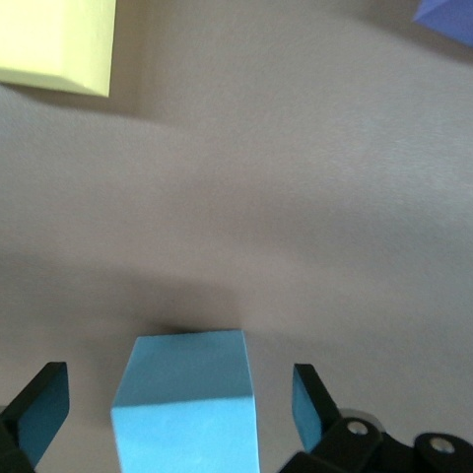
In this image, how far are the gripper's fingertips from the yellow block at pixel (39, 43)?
5.5 inches

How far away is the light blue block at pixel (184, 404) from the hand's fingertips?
0.4 inches

